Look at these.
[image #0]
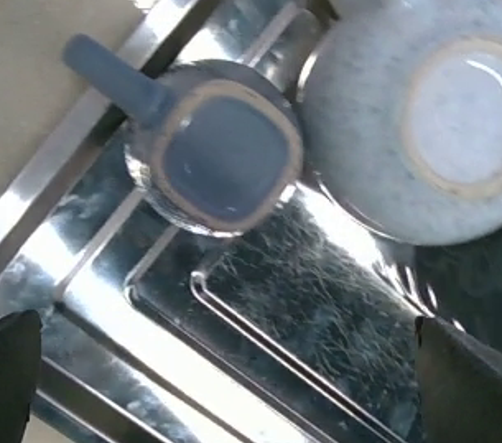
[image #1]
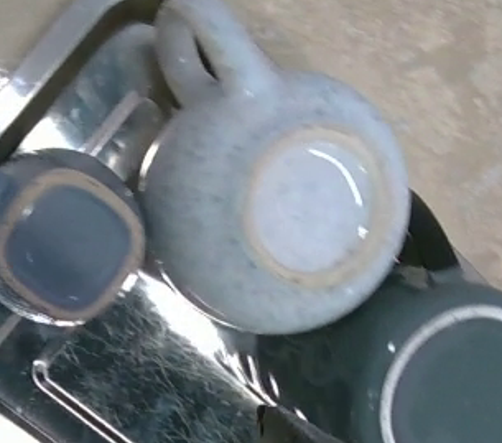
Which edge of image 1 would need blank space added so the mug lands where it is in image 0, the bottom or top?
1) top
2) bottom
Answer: 2
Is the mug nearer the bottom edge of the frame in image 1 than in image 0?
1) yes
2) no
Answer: 1
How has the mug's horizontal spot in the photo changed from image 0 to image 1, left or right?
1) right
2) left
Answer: 2
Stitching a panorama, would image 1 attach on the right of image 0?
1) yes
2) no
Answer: 1
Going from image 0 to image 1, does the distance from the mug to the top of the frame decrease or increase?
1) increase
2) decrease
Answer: 1
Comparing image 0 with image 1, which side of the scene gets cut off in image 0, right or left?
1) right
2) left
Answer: 1
